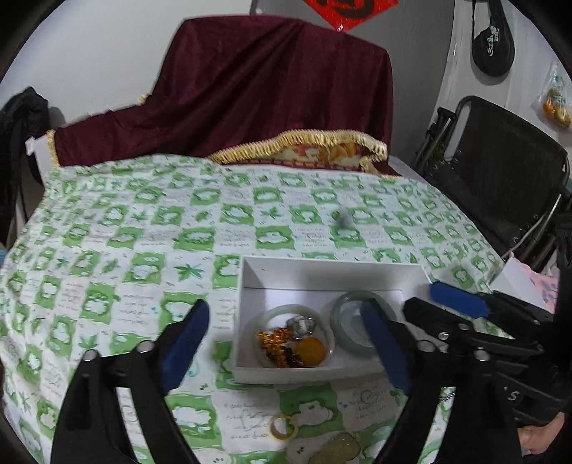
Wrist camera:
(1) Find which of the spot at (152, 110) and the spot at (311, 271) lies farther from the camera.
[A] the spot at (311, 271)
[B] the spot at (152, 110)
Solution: B
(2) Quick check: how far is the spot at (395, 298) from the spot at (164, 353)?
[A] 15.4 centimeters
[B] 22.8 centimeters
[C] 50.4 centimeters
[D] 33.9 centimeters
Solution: B
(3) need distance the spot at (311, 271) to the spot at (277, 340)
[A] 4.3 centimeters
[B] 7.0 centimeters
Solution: B
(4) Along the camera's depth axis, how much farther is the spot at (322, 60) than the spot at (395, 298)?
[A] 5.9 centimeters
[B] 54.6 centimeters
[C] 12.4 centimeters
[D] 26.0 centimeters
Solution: A
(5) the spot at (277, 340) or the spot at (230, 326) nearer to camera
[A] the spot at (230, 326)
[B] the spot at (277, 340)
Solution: B
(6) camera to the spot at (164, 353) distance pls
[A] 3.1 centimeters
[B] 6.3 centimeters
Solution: B
